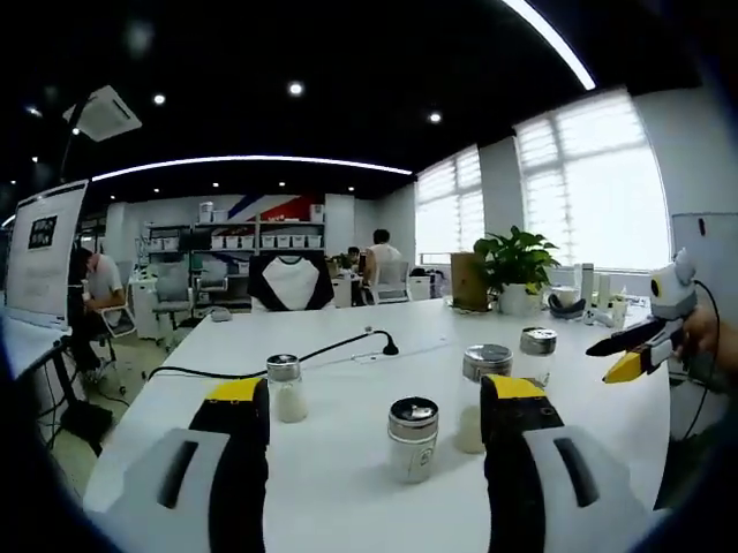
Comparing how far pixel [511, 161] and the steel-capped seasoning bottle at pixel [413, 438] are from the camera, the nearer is the steel-capped seasoning bottle at pixel [413, 438].
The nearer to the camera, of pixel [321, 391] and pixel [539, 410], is pixel [539, 410].
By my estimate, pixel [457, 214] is 3.46 m from the camera.
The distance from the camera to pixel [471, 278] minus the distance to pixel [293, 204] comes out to -3.95 m.
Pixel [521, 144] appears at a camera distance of 2.23 m.
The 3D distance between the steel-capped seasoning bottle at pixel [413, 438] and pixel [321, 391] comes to 0.24 m.
